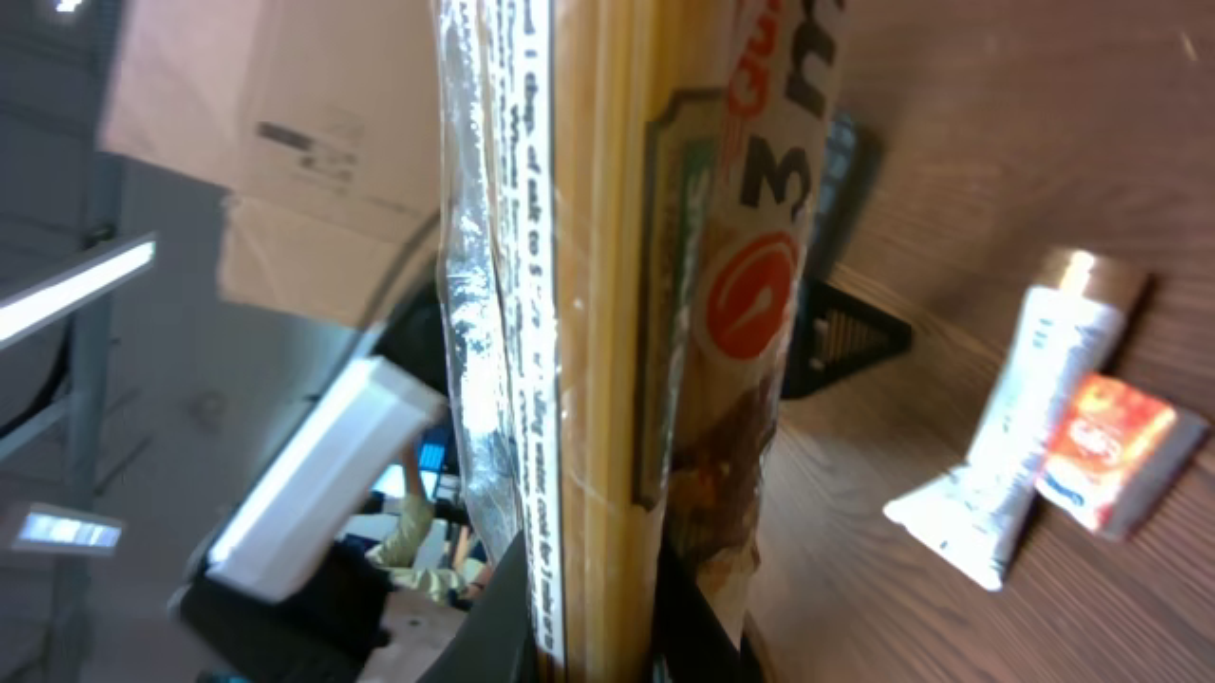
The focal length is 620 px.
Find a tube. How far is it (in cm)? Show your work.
Position in the image: (963, 511)
Opposite edges: (940, 552), (1083, 250)
Size in the image = √((1083 − 940)² + (552 − 250)²) = 334 px
Physical size ≈ 20.1 cm
Distance from the camera = focal length × physical size ÷ size in the image = 620 × 20.1 ÷ 334 = 37.3 cm
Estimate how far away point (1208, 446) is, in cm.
30.2
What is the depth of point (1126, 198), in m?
0.37
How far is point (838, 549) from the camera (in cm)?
52.0
